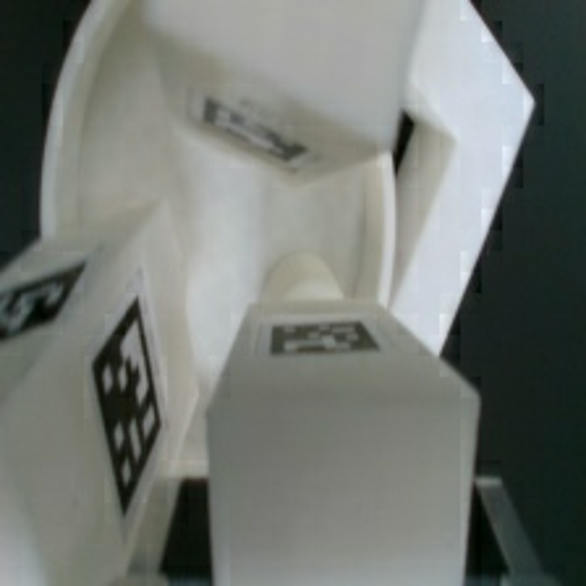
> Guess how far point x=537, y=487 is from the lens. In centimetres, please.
about 19.9 centimetres
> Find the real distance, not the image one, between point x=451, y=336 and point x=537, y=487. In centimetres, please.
about 7.0 centimetres
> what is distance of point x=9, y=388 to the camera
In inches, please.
about 2.4 inches
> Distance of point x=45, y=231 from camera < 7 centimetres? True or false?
false
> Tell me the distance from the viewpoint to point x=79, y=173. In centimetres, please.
about 12.9 centimetres
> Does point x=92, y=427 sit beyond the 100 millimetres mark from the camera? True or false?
false
